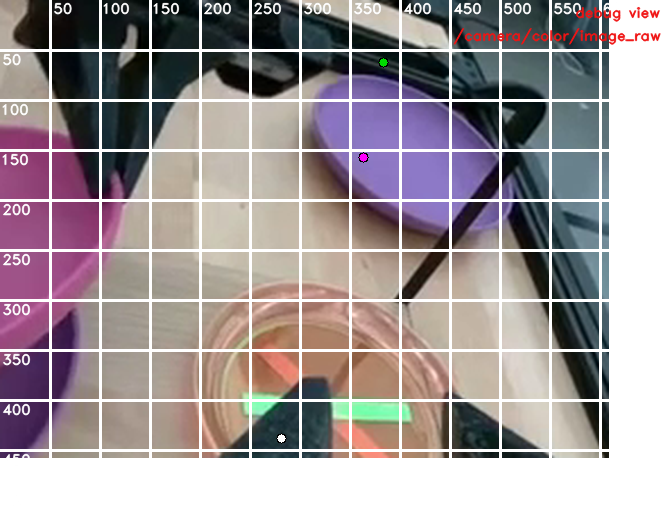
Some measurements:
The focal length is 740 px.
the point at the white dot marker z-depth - 8.2 cm
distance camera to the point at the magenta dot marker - 61.8 cm
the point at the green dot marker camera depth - 72.4 cm
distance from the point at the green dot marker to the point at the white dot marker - 67.3 cm
